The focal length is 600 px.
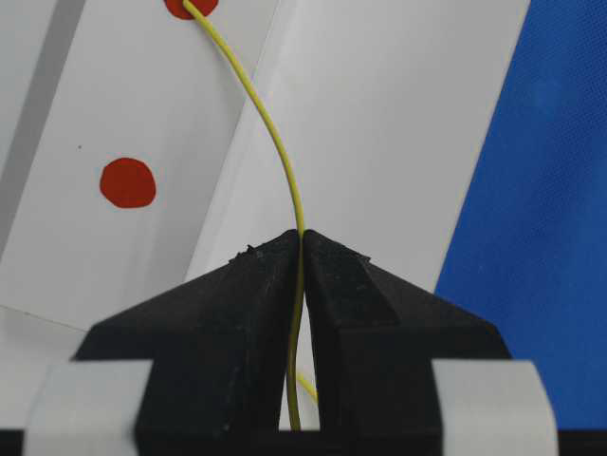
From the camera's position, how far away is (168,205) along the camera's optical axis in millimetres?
185

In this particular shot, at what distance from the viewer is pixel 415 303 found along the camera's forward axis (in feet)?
0.297

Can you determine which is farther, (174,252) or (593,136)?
(593,136)

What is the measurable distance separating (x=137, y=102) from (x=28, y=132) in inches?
1.54

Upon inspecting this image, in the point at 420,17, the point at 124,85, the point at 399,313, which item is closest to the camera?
the point at 399,313

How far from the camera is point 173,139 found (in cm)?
18.3

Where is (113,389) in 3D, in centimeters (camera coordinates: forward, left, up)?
(6.6, 2.0, -1.8)

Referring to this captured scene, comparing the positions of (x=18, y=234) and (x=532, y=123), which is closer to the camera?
(x=18, y=234)

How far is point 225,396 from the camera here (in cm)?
6.5

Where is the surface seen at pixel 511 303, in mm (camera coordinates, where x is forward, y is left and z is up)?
(231, -84, -30)

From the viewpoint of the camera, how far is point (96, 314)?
18.5 cm

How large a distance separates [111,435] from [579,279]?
216mm

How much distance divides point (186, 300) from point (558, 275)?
186 mm

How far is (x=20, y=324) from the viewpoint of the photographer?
7.75 inches

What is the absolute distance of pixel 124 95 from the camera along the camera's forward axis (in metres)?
0.180

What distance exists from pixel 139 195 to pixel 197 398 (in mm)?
127

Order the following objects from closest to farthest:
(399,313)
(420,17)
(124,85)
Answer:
1. (399,313)
2. (124,85)
3. (420,17)

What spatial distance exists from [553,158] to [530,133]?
1.3 centimetres

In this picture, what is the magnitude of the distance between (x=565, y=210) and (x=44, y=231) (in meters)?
0.187

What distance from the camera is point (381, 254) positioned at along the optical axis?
21.8cm

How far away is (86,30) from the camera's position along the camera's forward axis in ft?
0.580

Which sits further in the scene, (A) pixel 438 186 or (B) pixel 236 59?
(A) pixel 438 186

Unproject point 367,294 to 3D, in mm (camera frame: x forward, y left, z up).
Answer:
(98, -12, -11)
